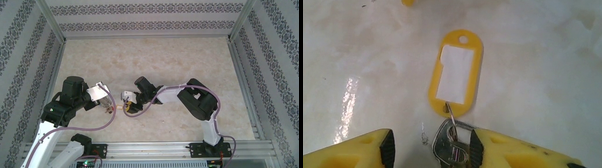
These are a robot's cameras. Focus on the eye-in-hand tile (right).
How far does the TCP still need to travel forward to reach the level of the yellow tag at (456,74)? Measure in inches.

1.3in

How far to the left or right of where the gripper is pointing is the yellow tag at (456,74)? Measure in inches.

0.5in to the right

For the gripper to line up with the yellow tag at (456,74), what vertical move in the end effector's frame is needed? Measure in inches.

0.5in up

